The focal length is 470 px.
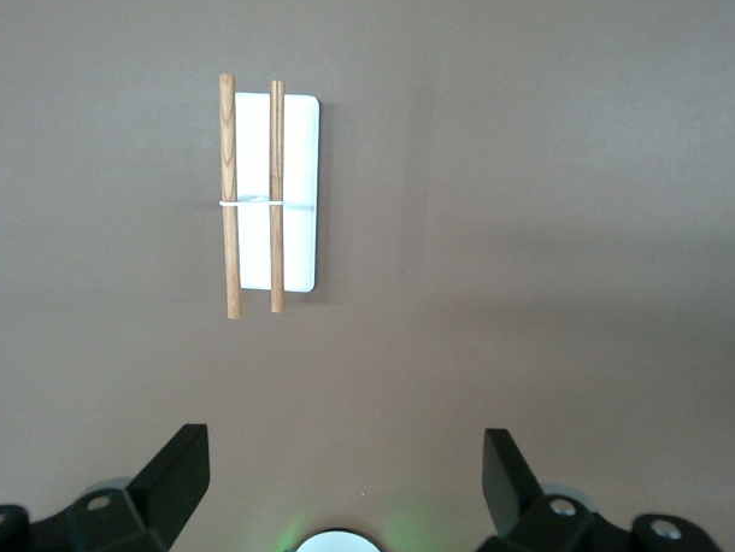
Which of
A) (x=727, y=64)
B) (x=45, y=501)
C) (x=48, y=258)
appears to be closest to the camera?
(x=727, y=64)

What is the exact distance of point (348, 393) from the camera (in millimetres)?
640

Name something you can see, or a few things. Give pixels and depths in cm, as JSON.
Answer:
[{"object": "rack", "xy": [277, 244], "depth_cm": 49.6}]

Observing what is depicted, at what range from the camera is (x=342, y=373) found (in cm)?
63.4

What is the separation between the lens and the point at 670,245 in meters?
0.571

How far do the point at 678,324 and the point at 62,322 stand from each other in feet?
2.700

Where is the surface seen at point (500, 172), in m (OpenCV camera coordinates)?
(0.162, -0.125, 0.565)

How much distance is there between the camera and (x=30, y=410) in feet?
2.211

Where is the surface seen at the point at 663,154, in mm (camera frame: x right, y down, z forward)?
(354, -145, 549)

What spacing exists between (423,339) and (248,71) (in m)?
0.396

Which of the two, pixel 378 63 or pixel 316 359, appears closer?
pixel 378 63

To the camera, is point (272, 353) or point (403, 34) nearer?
point (403, 34)

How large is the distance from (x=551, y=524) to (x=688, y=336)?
2.044 ft

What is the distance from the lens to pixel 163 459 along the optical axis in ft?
0.422

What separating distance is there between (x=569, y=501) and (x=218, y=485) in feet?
2.230

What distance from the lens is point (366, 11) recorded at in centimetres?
53.5

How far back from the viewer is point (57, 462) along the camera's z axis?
691 mm

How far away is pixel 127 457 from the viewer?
682mm
